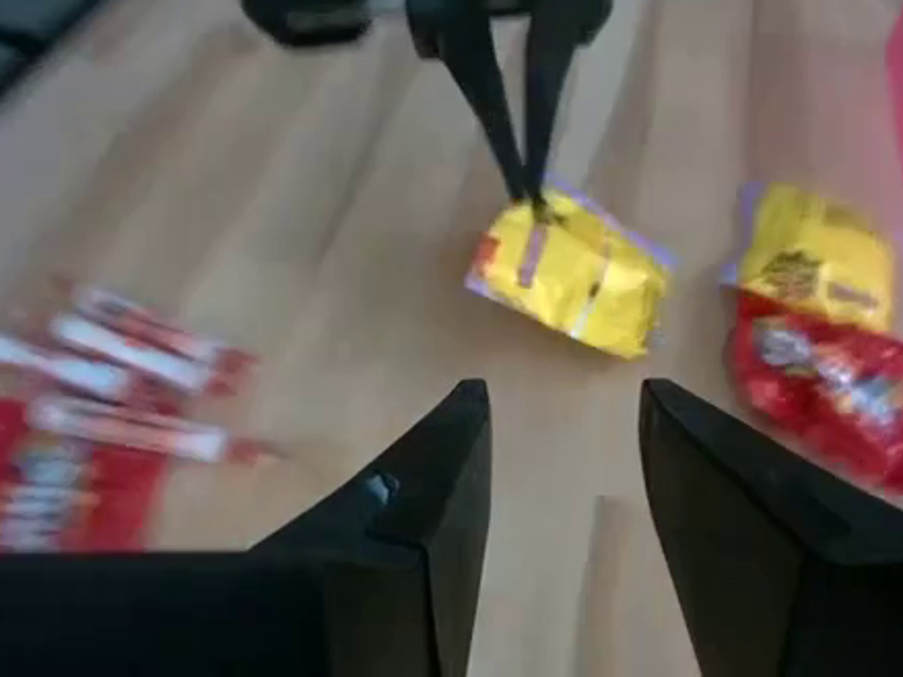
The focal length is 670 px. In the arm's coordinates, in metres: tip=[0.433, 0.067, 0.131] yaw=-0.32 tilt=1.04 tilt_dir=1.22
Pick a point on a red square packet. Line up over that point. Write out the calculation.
Red square packet: at (52, 492)
Where the gripper would land: (532, 623)
Offset right in the picture ≈ -0.159 m
Offset up in the picture ≈ 0.034 m
Picture right, in the arm's axes = (cos(yaw), sin(yaw)) = (cos(-0.32), sin(-0.32)) = (0.949, -0.315)
Picture up, in the arm's axes = (-sin(yaw), cos(yaw)) = (0.315, 0.949)
Move = offset right × picture right + offset up × picture up = -0.159 × (0.949, -0.315) + 0.034 × (0.315, 0.949) = (-0.140, 0.082) m
Goal = tip + move = (0.433, 0.067) + (-0.140, 0.082) = (0.293, 0.149) m
Distance to move = √((-0.140)² + 0.082²) = 0.162 m
Already lined up (within 0.02 m)? 0.162 ≥ 0.02, so no
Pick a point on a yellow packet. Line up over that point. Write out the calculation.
Yellow packet: at (565, 265)
Where the gripper would land: (532, 623)
Offset right in the picture ≈ 0.012 m
Offset up in the picture ≈ 0.119 m
Picture right, in the arm's axes = (cos(yaw), sin(yaw)) = (cos(-0.32), sin(-0.32)) = (0.949, -0.315)
Picture up, in the arm's axes = (-sin(yaw), cos(yaw)) = (0.315, 0.949)
Move = offset right × picture right + offset up × picture up = 0.012 × (0.949, -0.315) + 0.119 × (0.315, 0.949) = (0.049, 0.109) m
Goal = tip + move = (0.433, 0.067) + (0.049, 0.109) = (0.482, 0.176) m
Distance to move = √(0.049² + 0.109²) = 0.120 m
Already lined up (within 0.02 m)? 0.120 ≥ 0.02, so no
